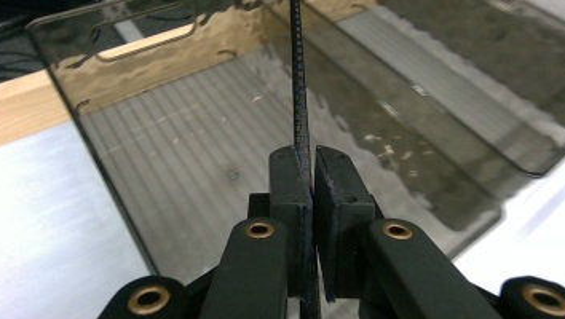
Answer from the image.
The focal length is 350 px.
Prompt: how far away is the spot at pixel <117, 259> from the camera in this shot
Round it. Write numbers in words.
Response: Nine inches

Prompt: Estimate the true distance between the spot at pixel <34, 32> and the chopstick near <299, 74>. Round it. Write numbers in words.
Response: Eight inches

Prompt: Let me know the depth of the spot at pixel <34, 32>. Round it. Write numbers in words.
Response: Nine inches

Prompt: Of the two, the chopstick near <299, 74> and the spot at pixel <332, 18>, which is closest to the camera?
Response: The chopstick near <299, 74>

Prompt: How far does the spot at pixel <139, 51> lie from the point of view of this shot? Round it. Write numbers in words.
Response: Eleven inches

